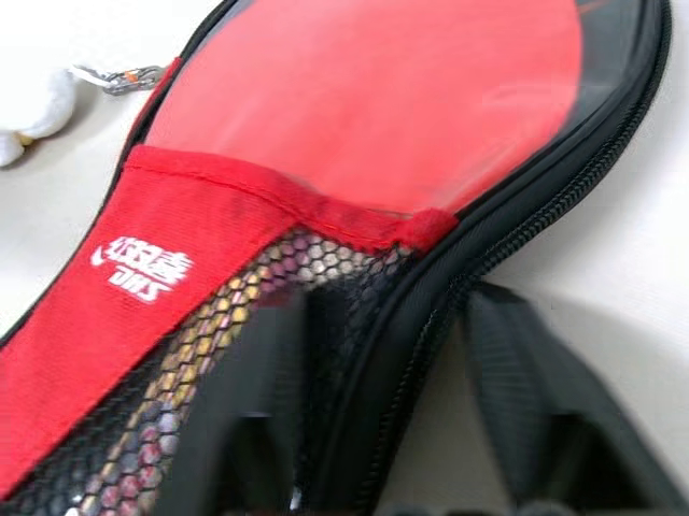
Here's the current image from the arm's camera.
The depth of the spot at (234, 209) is 10.9 centimetres.
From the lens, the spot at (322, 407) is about 8.1 centimetres away.
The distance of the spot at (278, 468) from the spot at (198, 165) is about 8.5 centimetres.
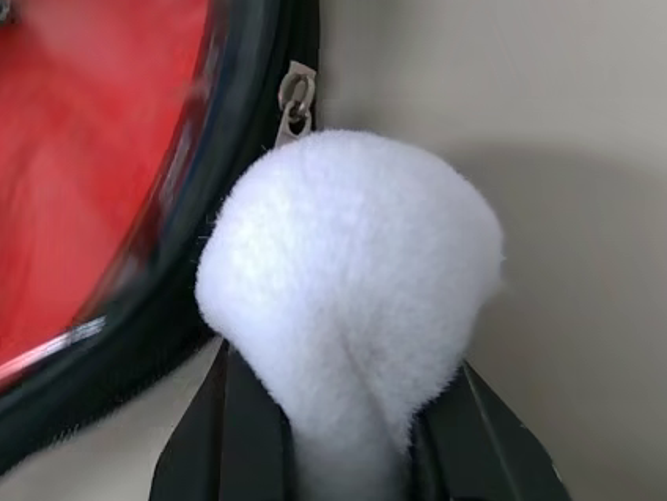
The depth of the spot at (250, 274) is 6.8 centimetres.
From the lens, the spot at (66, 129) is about 12.0 centimetres away.
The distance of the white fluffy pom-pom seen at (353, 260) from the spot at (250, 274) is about 1.1 centimetres.
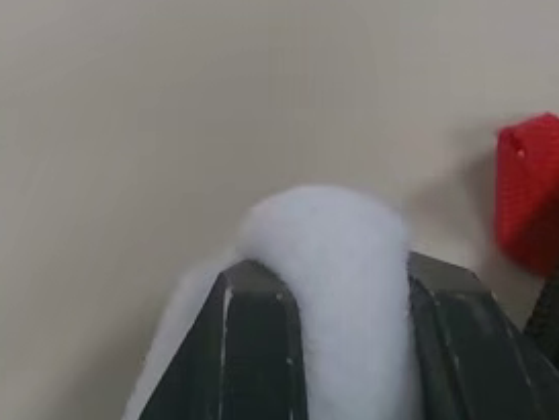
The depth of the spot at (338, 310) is 7.7 centimetres.
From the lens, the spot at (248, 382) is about 6.5 centimetres away.
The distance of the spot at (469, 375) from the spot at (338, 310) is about 1.5 centimetres.
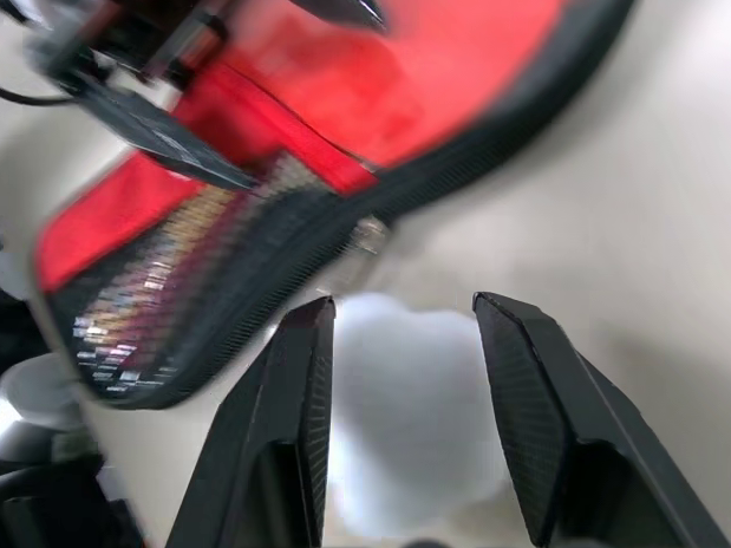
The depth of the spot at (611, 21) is 13.9 centimetres.
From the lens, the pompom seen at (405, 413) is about 10.1 centimetres away.
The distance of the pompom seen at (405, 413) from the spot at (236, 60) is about 15.5 centimetres.
